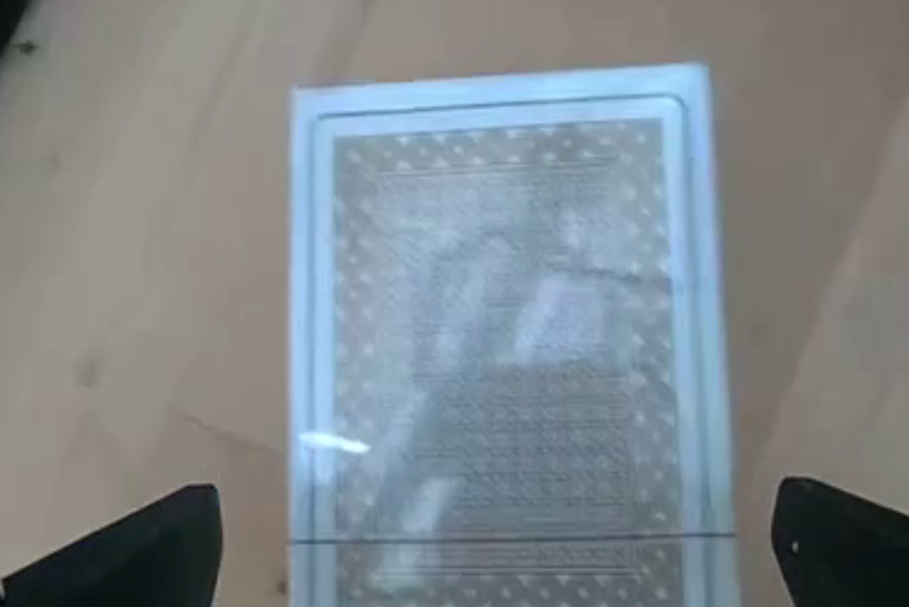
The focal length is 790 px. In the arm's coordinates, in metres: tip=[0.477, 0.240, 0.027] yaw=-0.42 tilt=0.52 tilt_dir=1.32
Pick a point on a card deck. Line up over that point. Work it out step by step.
Card deck: at (504, 363)
Going straight down, the gripper lands at: (492, 507)
Gap right in the image ≈ 0.002 m
Gap up in the image ≈ 0.021 m
Image right, in the arm's axes = (cos(yaw), sin(yaw)) = (cos(-0.42), sin(-0.42)) = (0.913, -0.408)
Image up, in the arm's axes = (-sin(yaw), cos(yaw)) = (0.408, 0.913)
Move = gap right × image right + gap up × image up = 0.002 × (0.913, -0.408) + 0.021 × (0.408, 0.913) = (0.010, 0.018) m
Goal = tip + move = (0.477, 0.240) + (0.010, 0.018) = (0.487, 0.258) m
Distance to move = √(0.010² + 0.018²) = 0.021 m
Lined up already (within 0.02 m)? 0.021 ≥ 0.02, so no
